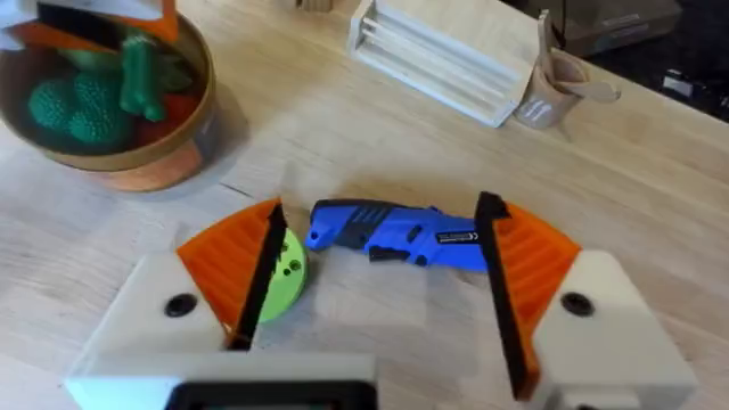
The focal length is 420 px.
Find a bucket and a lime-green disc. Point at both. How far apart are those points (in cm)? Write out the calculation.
Bucket: at (145, 169), depth ≈ 30.3 cm
Lime-green disc: at (289, 273), depth ≈ 35.0 cm
Offset in the image plane ≈ 12.8 cm
Depth offset = 35.0 - 30.3 = 4.7 cm
Straight-line distance = √(offset in the image plane² + depth offset²) = √(12.8² + 4.7²) = 13.6 cm
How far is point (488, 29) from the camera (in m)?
0.443
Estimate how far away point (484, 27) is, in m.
0.443
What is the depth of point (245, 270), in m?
0.139
